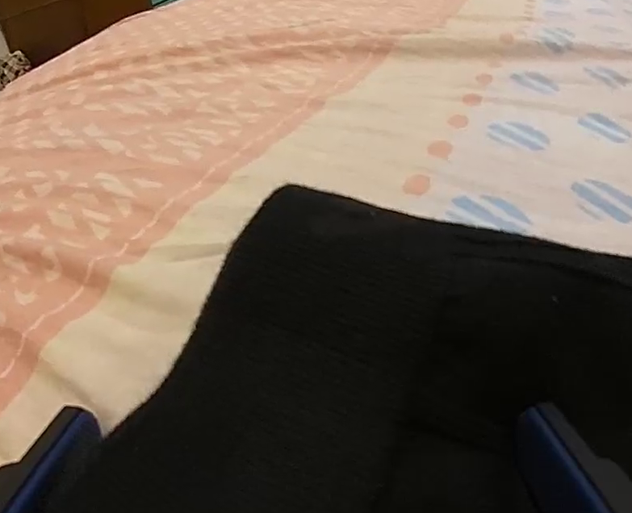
| camera-to-bed near [239, 140] distance | 212 mm. |
| measured distance the surface at [50, 385] to the surface at [287, 69] | 230 mm. |
